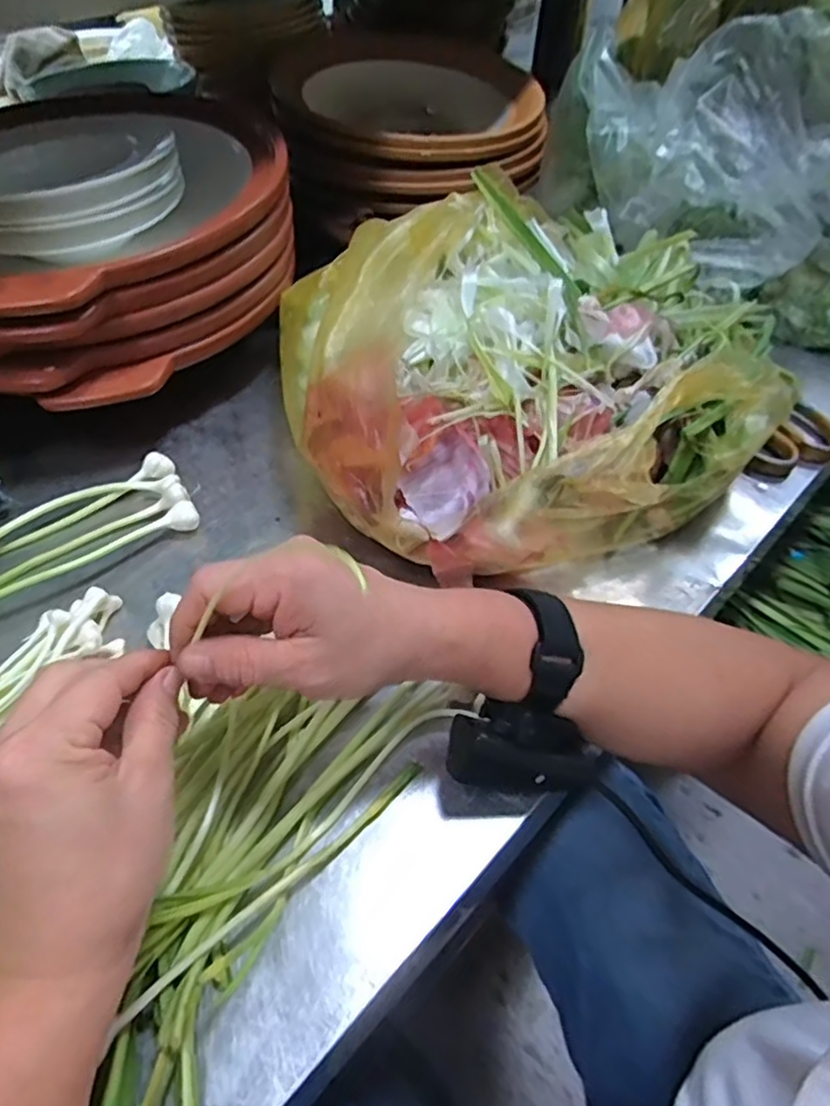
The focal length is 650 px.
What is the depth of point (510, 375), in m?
0.451
